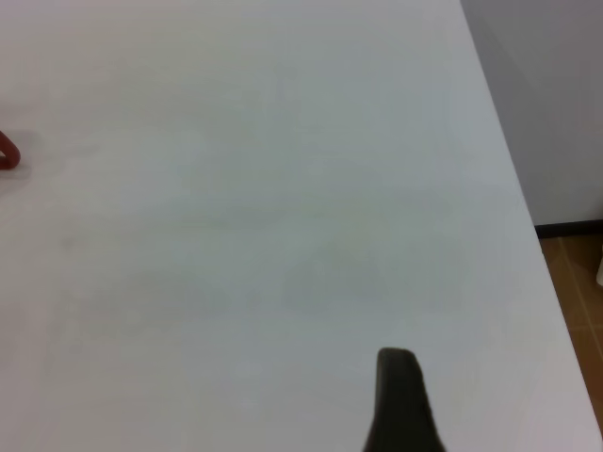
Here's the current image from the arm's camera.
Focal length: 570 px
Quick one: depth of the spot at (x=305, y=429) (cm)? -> 41.0 centimeters
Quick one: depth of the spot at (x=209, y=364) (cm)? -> 43.2 centimeters
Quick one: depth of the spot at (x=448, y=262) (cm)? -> 48.2 centimeters
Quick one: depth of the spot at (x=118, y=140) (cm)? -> 53.4 centimeters
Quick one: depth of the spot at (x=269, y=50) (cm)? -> 60.0 centimeters
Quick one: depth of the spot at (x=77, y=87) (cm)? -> 56.5 centimeters
